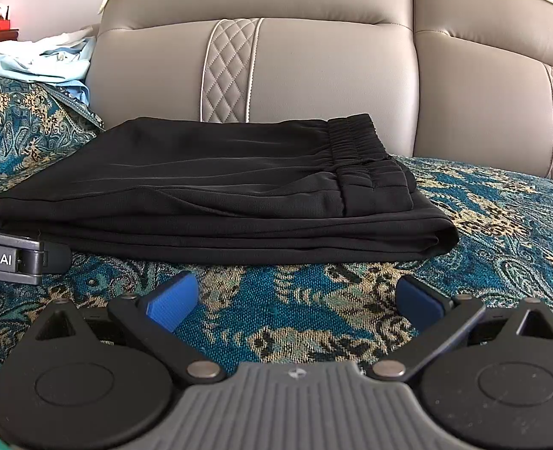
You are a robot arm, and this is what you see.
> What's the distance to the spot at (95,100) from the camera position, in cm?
~56.1 centimeters
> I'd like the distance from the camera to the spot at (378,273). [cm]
~17.2 centimeters
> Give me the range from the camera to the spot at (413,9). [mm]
~497 millimeters
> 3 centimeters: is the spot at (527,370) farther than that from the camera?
yes
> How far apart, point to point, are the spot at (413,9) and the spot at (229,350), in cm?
~68.0 centimeters
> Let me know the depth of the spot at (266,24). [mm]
~497 millimeters
